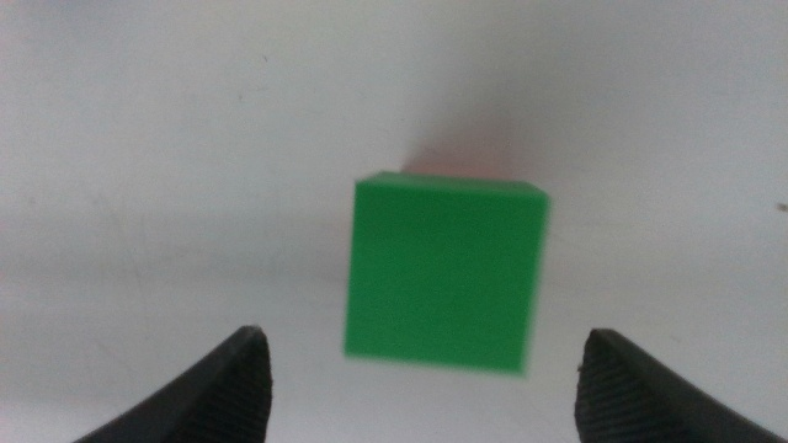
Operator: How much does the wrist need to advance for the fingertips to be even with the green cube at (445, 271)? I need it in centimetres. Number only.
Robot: 4
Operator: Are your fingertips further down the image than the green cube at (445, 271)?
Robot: yes
